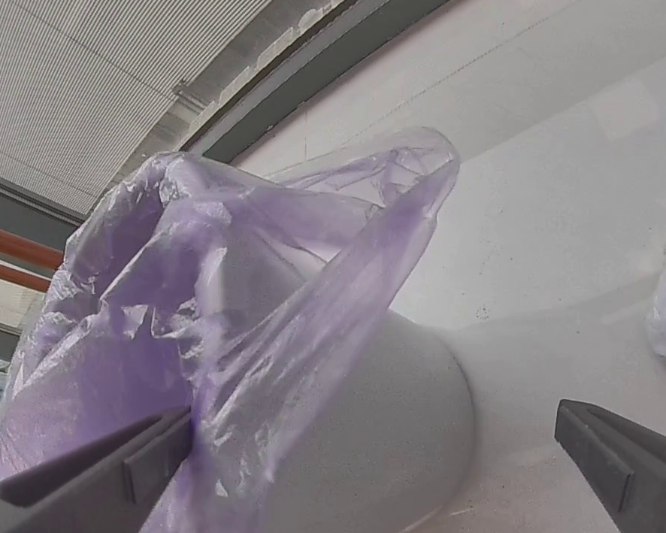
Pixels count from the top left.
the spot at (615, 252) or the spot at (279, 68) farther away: The spot at (279, 68)
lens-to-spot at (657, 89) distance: 23cm
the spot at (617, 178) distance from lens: 24cm
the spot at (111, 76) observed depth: 62cm
